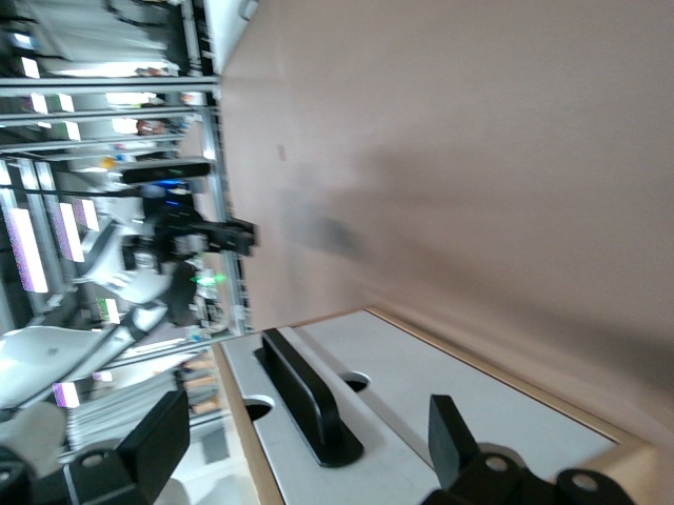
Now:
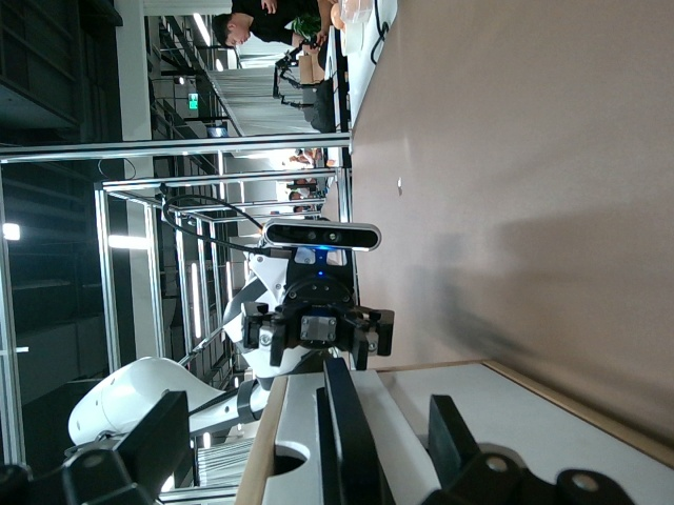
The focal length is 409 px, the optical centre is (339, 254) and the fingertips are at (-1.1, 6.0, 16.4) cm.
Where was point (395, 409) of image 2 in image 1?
[317, 358]
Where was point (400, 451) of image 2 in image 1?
[338, 393]
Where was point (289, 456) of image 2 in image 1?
[254, 404]
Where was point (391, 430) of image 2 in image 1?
[324, 377]
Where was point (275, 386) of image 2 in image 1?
[214, 351]
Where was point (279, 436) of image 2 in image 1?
[244, 392]
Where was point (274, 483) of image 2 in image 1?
[259, 426]
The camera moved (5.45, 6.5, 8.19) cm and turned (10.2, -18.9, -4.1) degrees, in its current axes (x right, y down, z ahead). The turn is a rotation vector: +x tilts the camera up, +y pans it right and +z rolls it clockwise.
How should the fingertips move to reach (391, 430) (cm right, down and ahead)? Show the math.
Same point in image 1: (324, 377)
Lens distortion: small
With the camera's turn undone = (324, 377) rotated by (-10.2, 18.9, 4.1) degrees = (454, 473)
Parallax in x = 454 - 391 = 63 px
Pixels from centre = 454 - 339 = 115 px
Depth = (focal length * move right - pixels from centre * move ahead) / parallax = (409 * 5.45 - 115 * 8.19) / 63 = (2229.05 - 941.85) / 63 = 1287.2 / 63 = 20.4 cm
Right of the camera = (x - centre x) * depth / focal length = (391 - 339) * 20.4 / 409 = 2.6 cm
Down from the camera = (y - centre y) * depth / focal length = (430 - 254) * 20.4 / 409 = 8.8 cm
Offset = (right, down, depth) - fingertips = (2.6, 8.8, 20.4) - (-1.1, 6.0, 16.4) = (3.7, 2.8, 4.0) cm
Between the fingers? no
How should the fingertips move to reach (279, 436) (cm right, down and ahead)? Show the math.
Same point in image 1: (244, 392)
Lens distortion: small
With the camera's turn undone = (244, 392) rotated by (-10.2, 18.9, 4.1) degrees = (366, 472)
Parallax in x = 366 - 279 = 87 px
Pixels from centre = 366 - 339 = 27 px
Depth = (focal length * move right - pixels from centre * move ahead) / parallax = (409 * 5.45 - 27 * 8.19) / 87 = (2229.05 - 221.13) / 87 = 2007.92 / 87 = 23.1 cm
Right of the camera = (x - centre x) * depth / focal length = (279 - 339) * 23.1 / 409 = -3.4 cm
Down from the camera = (y - centre y) * depth / focal length = (436 - 254) * 23.1 / 409 = 10.3 cm
Offset = (right, down, depth) - fingertips = (-3.4, 10.3, 23.1) - (-1.1, 6.0, 16.4) = (-2.3, 4.3, 6.7) cm
Between the fingers? no
